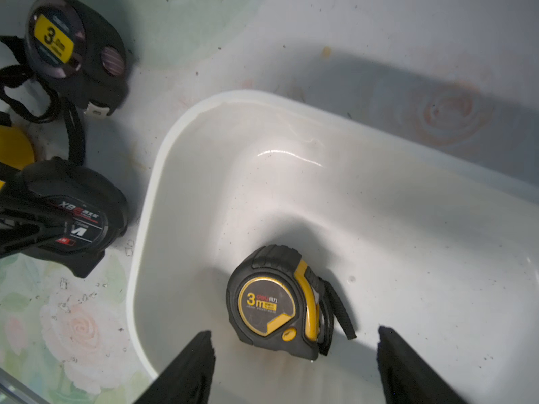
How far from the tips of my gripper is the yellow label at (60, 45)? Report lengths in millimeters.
221

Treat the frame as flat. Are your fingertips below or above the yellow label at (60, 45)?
below

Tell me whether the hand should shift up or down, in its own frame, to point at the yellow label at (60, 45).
up

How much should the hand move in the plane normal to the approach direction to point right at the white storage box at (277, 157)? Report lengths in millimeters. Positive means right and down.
[-8, -44]

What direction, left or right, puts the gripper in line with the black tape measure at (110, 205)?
left

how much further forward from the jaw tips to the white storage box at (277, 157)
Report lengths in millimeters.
100

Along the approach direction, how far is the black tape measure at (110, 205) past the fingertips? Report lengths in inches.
3.5

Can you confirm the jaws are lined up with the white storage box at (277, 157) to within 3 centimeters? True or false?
false

